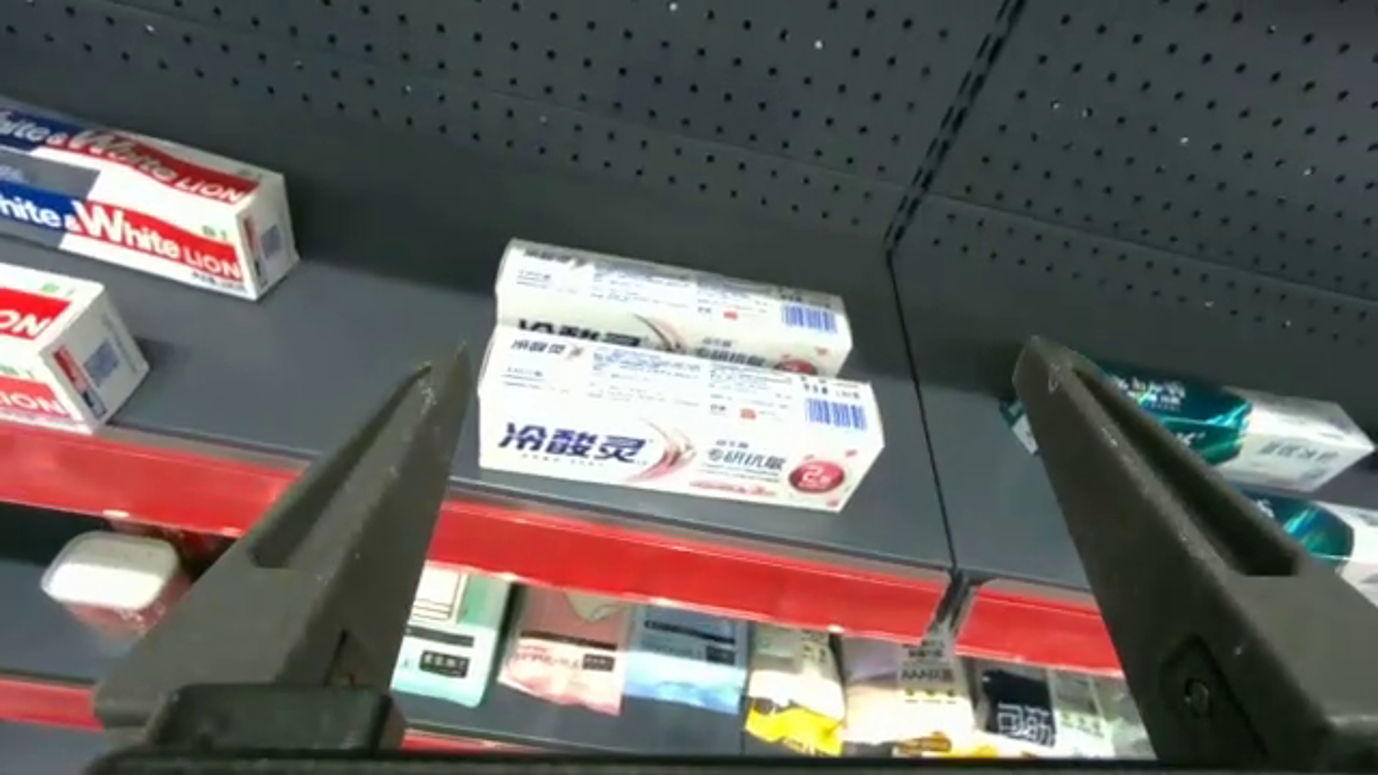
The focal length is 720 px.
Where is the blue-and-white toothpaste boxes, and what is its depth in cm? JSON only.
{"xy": [128, 218], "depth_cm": 36.6}
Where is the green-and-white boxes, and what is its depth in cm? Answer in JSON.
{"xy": [1271, 429], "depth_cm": 43.3}
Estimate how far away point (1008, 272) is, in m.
0.592
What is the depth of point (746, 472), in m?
0.343
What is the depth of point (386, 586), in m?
0.094
